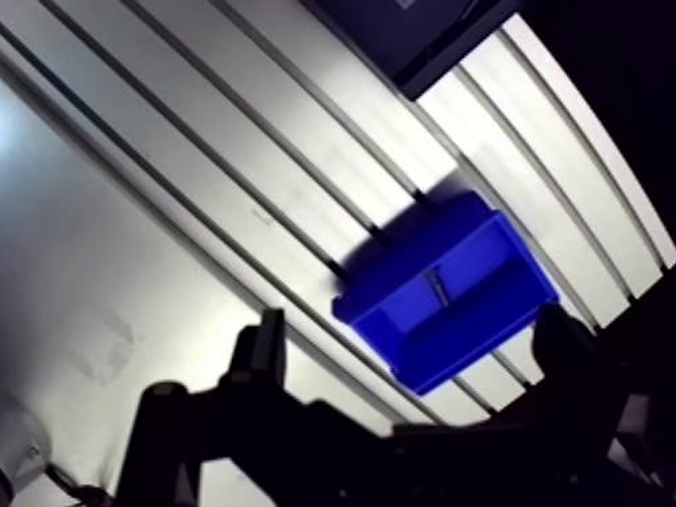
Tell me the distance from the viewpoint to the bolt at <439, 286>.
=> 18.7 in.
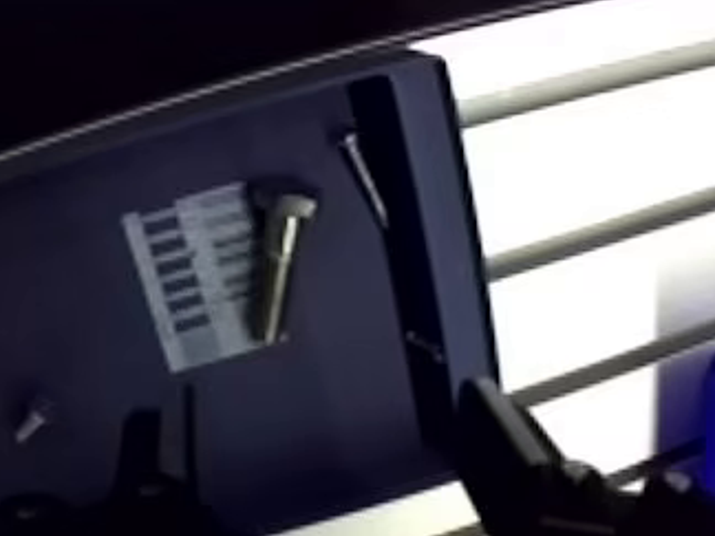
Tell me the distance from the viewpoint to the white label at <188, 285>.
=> 9.4 in.
